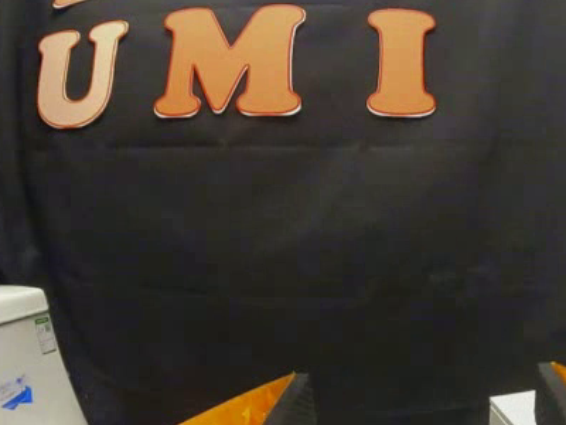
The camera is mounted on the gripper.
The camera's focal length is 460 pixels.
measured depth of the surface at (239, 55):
1.18 m.
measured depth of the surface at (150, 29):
1.23 m.
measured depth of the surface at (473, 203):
1.09 m.
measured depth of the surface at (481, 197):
1.08 m.
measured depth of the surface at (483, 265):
1.08 m.
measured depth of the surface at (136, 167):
1.23 m.
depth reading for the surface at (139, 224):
1.23 m.
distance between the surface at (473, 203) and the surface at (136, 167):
0.90 m.
